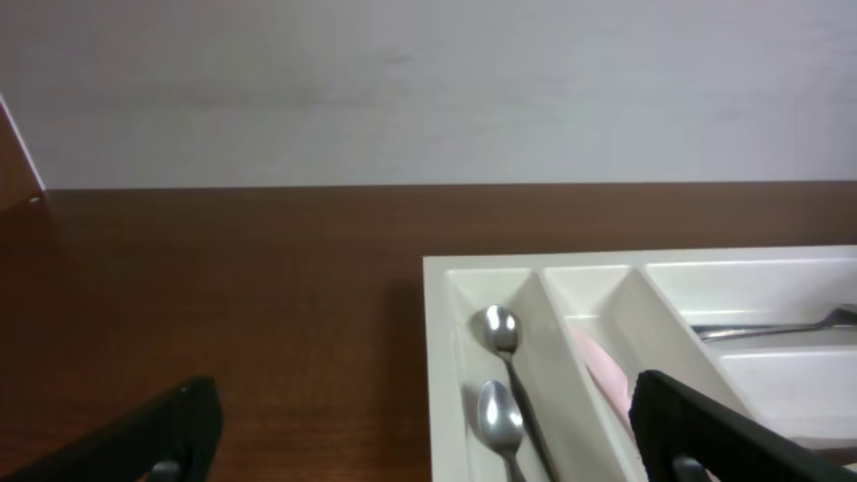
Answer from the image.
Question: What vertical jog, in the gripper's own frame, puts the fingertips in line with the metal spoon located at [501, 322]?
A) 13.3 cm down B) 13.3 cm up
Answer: A) 13.3 cm down

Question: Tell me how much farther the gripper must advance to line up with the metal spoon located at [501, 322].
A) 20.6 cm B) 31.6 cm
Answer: A) 20.6 cm

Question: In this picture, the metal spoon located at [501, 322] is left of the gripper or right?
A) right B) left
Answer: A) right

